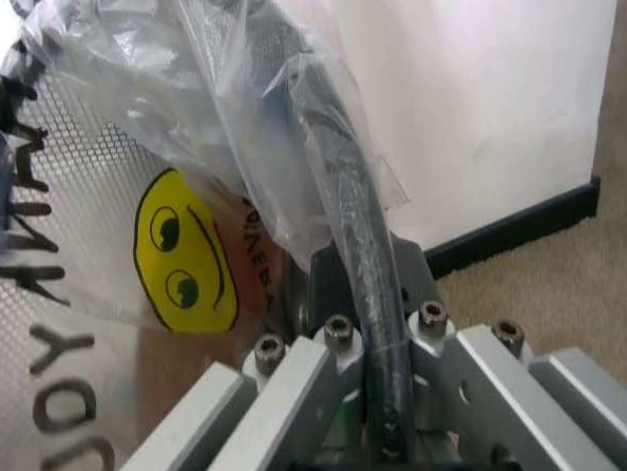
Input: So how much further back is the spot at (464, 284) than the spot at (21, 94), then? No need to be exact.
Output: 40 cm
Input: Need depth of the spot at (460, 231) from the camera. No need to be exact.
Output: 54 cm
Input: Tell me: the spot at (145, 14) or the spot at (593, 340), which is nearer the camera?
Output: the spot at (145, 14)
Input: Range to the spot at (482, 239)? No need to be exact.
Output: 55 cm
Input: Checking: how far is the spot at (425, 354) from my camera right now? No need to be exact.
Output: 9 cm
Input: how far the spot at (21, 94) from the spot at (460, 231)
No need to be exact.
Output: 54 cm
